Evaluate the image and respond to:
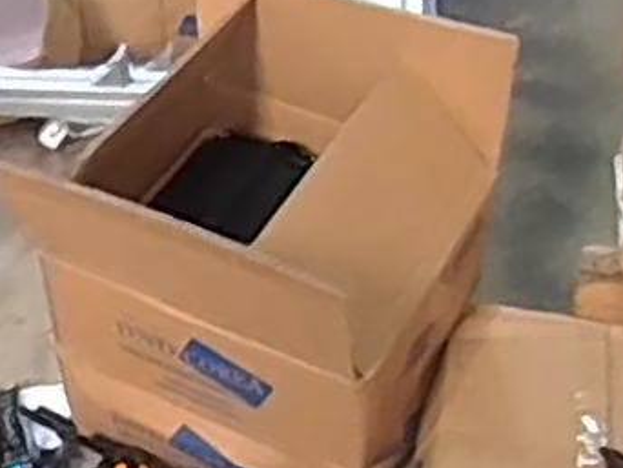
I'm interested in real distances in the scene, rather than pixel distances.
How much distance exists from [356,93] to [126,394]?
1.099 feet

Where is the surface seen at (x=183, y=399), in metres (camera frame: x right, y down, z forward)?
(-0.111, 0.143, 1.044)

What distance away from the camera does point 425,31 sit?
102.1cm

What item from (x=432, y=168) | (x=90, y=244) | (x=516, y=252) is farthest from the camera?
(x=516, y=252)

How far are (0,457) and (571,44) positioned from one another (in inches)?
35.48

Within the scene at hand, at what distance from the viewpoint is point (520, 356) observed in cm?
107.6

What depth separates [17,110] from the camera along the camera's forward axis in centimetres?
144.4

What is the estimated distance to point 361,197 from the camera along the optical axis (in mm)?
988

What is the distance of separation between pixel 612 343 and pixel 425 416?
0.179 metres

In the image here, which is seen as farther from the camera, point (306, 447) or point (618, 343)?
point (618, 343)

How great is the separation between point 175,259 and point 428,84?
0.281m

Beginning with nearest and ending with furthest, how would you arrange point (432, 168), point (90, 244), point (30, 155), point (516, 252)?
point (90, 244)
point (432, 168)
point (516, 252)
point (30, 155)

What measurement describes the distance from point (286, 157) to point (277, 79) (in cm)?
7.5

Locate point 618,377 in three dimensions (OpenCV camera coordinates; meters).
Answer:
(0.267, 0.126, 1.081)

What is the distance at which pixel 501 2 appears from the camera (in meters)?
2.044

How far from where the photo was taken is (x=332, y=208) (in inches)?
38.33

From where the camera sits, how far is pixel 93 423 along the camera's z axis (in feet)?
3.821

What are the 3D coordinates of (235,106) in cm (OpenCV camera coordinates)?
(-7.2, -12.0, 116.1)

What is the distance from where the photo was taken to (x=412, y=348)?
1006mm

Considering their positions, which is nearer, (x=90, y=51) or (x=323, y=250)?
(x=323, y=250)

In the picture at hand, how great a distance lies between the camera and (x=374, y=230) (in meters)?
0.977

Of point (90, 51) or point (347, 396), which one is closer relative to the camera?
point (347, 396)

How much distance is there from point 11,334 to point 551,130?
31.41 inches
